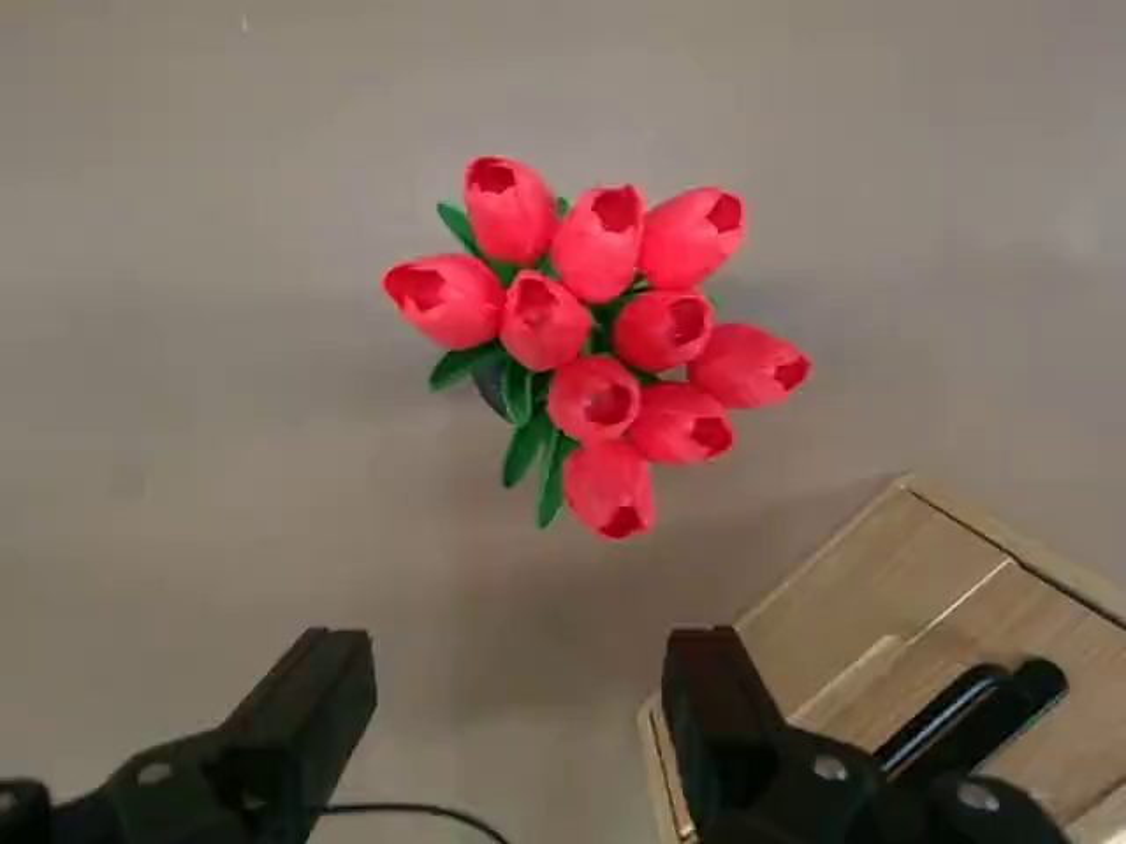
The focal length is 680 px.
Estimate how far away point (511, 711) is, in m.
0.645
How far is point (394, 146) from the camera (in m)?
0.532
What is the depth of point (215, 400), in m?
0.570
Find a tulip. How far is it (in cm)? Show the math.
Location: (694, 229)
Endpoints: (640, 263), (743, 211)
Size in pixels = √((743 − 640)² + (263 − 211)²) = 115 px
True size ≈ 4.1 cm
Depth = focal length × true size ÷ size in pixels = 680 × 4.1 ÷ 115 = 24.2 cm
